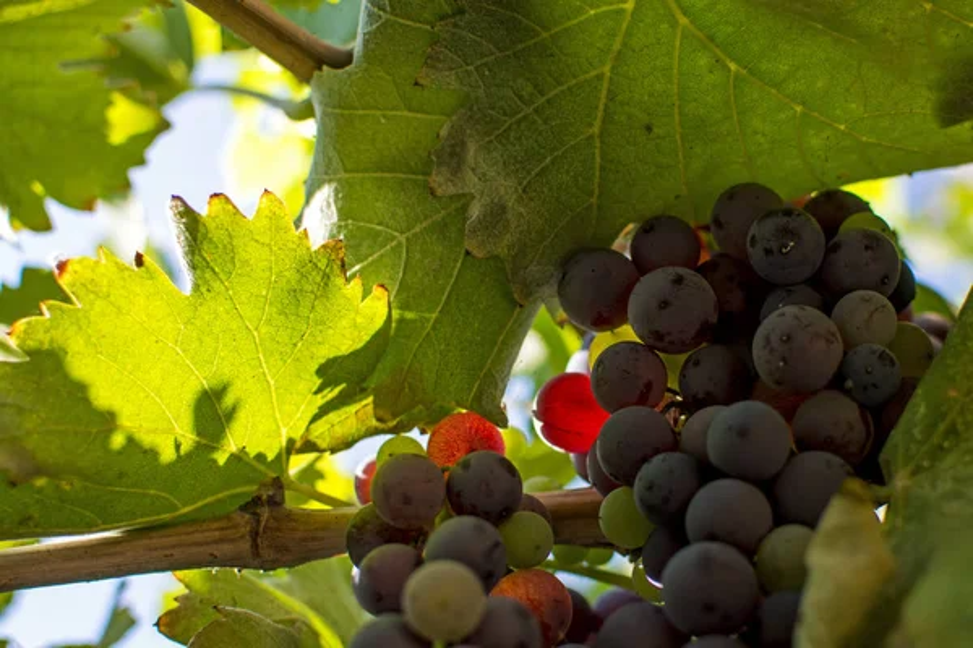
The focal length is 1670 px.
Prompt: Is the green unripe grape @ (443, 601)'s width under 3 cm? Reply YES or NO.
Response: YES

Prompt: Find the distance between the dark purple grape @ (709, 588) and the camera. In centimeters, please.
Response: The dark purple grape @ (709, 588) lies at roughly 24.9 cm from the camera.

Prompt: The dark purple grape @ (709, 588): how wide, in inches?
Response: The estimated width of the dark purple grape @ (709, 588) is 0.6 in.

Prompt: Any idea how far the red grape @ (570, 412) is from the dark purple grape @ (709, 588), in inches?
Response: Taking depth into account, the red grape @ (570, 412) and the dark purple grape @ (709, 588) are 3.2 in apart.

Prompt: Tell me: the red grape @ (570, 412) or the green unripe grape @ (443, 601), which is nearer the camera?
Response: Of the red grape @ (570, 412) and the green unripe grape @ (443, 601), nearest the camera position is the green unripe grape.

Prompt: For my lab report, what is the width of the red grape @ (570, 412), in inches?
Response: The red grape @ (570, 412) has a width of 0.5 in.

